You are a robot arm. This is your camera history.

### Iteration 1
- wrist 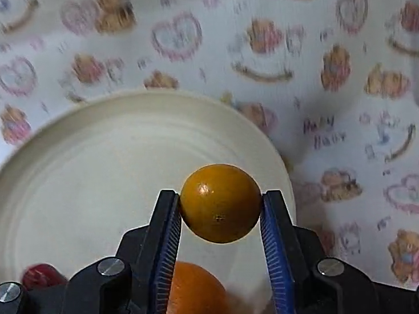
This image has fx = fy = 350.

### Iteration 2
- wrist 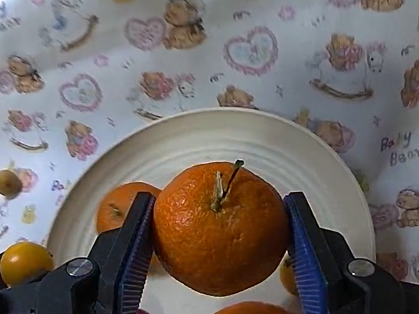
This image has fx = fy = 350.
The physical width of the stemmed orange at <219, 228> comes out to 4 centimetres.
